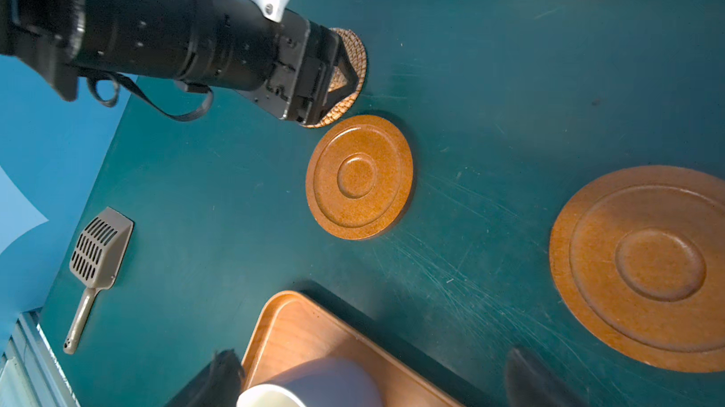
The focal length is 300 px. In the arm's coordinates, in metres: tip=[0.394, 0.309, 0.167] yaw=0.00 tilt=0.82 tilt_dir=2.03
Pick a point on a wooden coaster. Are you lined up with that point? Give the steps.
Wooden coaster: pixel (666, 266)
Where the gripper would land if it went straight down: (447, 313)
Gap right in the image: about 0.130 m
Gap up in the image: about 0.030 m
Image right, in the arm's axes = (cos(yaw), sin(yaw)) = (cos(0.00), sin(0.00)) = (1.000, 0.000)
Image up, in the arm's axes = (-sin(yaw), cos(yaw)) = (0.000, 1.000)
Move = gap right * image right + gap up * image up = 0.130 * (1.000, 0.000) + 0.030 * (0.000, 1.000) = (0.130, 0.030) m
Target = tip + move = (0.394, 0.309) + (0.130, 0.030) = (0.524, 0.339) m
Distance to move = sqrt(0.130^2 + 0.030^2) = 0.133 m
Lined up (within 0.02 m)? 0.133 >= 0.02, so no
